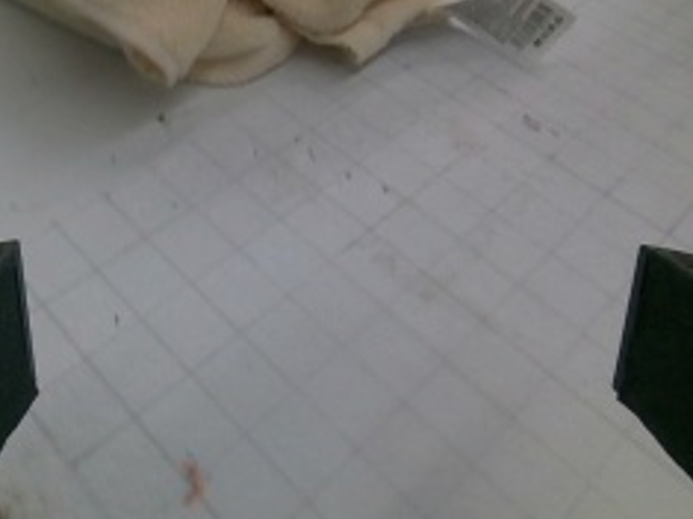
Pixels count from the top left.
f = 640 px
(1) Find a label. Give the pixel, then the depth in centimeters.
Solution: (511, 22), 29 cm
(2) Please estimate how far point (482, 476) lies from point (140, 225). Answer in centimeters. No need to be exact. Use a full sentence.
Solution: In the real scene, point (482, 476) and point (140, 225) are separated by 13 cm, point to point.
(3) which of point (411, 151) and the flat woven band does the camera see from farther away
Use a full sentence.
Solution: I don't see a flat woven band.
